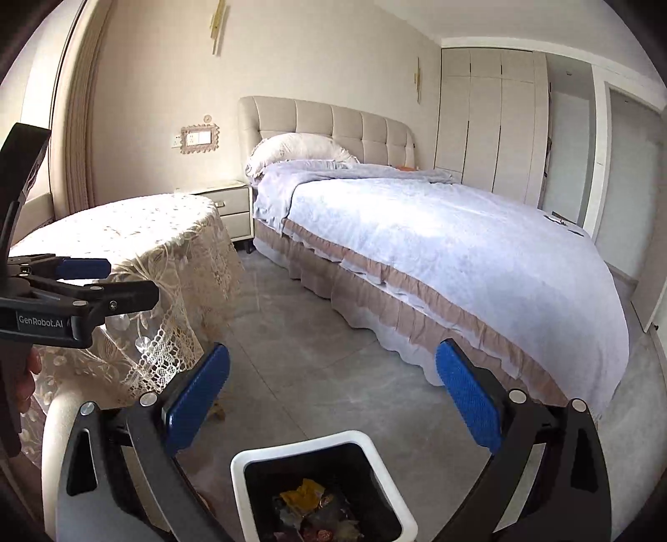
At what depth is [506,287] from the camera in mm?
479

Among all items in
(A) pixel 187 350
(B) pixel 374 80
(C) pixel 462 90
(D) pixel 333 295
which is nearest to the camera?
(A) pixel 187 350

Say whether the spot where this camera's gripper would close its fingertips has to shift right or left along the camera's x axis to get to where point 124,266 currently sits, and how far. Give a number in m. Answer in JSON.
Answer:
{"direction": "left", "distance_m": 0.242}

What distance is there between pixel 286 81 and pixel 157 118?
977mm

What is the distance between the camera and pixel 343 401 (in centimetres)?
68.7

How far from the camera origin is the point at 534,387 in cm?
41.7

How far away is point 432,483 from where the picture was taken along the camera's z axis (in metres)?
0.439

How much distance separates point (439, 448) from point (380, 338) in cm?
44.4

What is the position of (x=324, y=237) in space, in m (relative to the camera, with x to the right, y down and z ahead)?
(-0.031, -0.147, 0.996)

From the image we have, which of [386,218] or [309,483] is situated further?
[386,218]

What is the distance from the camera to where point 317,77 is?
162.9 cm

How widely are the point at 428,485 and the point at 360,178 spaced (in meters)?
1.399

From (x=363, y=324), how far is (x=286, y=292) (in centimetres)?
43.8

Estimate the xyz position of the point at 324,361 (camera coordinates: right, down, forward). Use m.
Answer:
(-0.029, 0.292, 0.831)

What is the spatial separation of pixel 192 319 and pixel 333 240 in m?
0.681

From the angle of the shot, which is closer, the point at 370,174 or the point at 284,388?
the point at 284,388

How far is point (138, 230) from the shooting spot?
1.124 ft

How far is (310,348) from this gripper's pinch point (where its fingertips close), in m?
0.791

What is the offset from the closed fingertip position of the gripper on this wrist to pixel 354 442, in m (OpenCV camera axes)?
(0.029, 0.206, 0.183)

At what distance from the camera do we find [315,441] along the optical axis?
0.308 metres

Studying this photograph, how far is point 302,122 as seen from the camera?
65.61 inches

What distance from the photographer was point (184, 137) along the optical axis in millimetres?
1305

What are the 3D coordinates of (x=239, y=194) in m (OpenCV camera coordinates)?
(-0.549, -0.473, 1.399)

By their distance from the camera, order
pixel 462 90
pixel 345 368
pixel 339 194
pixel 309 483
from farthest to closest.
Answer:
pixel 462 90 → pixel 339 194 → pixel 345 368 → pixel 309 483

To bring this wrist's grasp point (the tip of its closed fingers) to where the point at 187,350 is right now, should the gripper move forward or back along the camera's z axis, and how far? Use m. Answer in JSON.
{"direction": "forward", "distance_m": 0.157}

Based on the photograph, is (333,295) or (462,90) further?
(462,90)

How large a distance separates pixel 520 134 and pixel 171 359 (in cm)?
334.0
